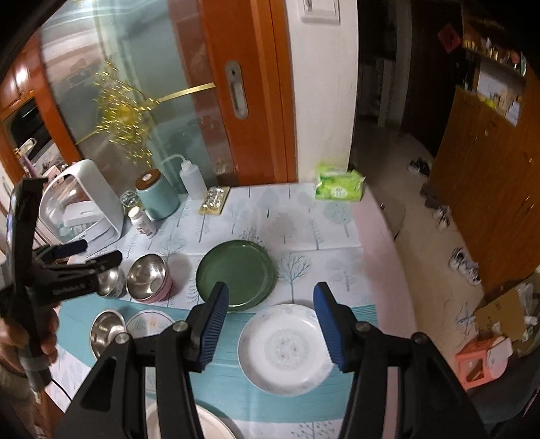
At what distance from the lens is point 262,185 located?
623mm

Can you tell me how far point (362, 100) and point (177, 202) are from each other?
283.9 centimetres

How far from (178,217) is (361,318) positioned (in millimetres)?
556

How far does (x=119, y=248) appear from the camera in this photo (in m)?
0.533

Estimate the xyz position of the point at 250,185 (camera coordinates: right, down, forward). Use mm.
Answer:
(-65, -154, 660)

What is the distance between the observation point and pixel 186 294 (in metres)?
0.429

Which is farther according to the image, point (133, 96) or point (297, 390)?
point (133, 96)

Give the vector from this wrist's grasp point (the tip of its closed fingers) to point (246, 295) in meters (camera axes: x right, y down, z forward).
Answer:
(-0.051, 0.095, 0.287)

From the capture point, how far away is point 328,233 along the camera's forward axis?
49.1 centimetres

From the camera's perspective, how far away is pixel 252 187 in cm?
62.1

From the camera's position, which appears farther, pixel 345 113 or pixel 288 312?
pixel 345 113

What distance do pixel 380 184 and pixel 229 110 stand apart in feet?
5.244

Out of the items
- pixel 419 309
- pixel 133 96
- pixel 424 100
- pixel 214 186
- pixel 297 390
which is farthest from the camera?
pixel 424 100

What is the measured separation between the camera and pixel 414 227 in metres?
1.321

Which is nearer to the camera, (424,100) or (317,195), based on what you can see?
(317,195)

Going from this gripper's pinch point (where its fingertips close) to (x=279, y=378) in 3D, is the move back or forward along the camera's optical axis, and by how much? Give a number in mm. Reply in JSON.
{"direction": "forward", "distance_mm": 175}

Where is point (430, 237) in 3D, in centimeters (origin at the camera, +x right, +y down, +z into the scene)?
(123.3, 3.9, 124.3)

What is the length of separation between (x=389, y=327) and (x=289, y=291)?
8.96 inches

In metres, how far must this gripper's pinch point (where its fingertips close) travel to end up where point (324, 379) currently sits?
0.272

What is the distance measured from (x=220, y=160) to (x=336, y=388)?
66.3cm

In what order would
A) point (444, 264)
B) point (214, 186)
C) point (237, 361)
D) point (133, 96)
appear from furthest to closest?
point (444, 264) → point (214, 186) → point (133, 96) → point (237, 361)

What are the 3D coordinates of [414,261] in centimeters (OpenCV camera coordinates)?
(99.0, 19.5, 116.5)

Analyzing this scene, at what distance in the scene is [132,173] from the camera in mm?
636

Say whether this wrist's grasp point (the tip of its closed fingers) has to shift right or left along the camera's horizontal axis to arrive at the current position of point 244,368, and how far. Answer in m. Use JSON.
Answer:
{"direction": "left", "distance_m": 0.047}

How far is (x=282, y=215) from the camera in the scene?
54.0 cm

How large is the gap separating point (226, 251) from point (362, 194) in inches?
16.31

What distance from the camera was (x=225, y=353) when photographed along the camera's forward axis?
34.6 cm
